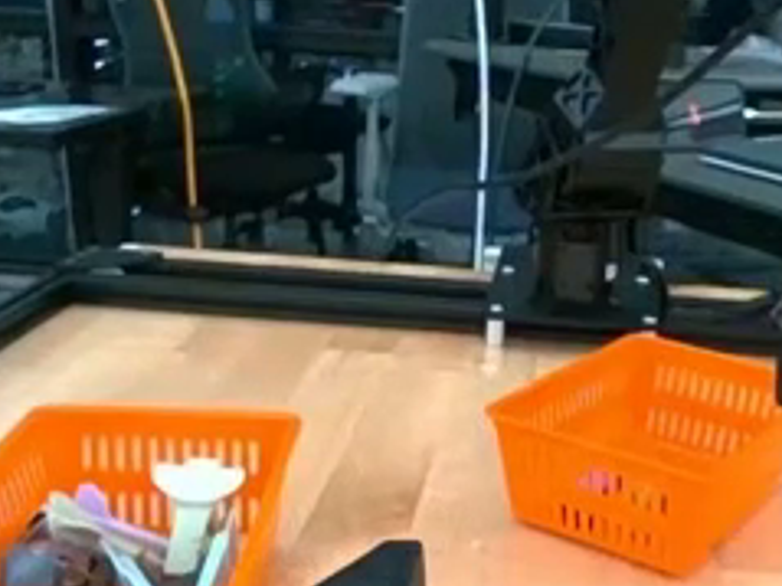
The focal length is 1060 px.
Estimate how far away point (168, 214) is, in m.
2.521
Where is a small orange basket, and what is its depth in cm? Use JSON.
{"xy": [678, 489], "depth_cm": 45.1}
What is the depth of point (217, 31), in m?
3.004
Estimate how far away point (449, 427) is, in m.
0.612
